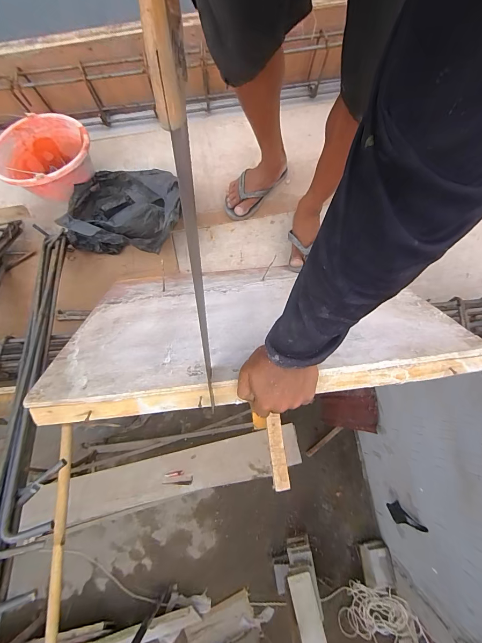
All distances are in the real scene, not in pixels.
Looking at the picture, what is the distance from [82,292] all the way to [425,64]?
0.827 m

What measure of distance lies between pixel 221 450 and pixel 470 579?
5.354 ft

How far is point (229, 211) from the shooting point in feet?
2.889

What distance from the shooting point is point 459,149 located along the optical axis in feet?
0.459

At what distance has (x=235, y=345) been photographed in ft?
1.689

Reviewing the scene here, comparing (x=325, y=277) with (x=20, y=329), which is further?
(x=20, y=329)

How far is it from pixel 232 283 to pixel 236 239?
194 mm

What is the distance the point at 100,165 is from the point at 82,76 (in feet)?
0.730

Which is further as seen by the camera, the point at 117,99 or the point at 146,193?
the point at 117,99

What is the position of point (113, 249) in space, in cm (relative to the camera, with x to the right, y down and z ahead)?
(-35.2, -20.1, 86.1)

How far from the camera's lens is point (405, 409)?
218.7 cm

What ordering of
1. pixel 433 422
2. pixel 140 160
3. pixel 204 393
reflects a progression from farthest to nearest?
pixel 433 422 → pixel 140 160 → pixel 204 393

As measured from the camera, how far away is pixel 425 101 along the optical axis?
5.35 inches

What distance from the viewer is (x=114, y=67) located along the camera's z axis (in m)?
0.860

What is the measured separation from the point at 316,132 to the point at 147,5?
830mm

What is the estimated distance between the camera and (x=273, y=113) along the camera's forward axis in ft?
2.257

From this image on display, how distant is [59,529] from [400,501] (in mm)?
2306

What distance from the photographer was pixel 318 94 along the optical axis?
975mm

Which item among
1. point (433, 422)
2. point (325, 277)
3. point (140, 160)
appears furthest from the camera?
point (433, 422)

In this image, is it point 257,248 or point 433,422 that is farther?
point 433,422

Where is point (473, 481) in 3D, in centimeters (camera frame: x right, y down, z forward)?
(119.7, 82.1, 151.8)

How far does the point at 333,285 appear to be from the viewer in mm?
251

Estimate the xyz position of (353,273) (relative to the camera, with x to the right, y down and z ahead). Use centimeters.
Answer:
(8.8, -3.8, 23.1)
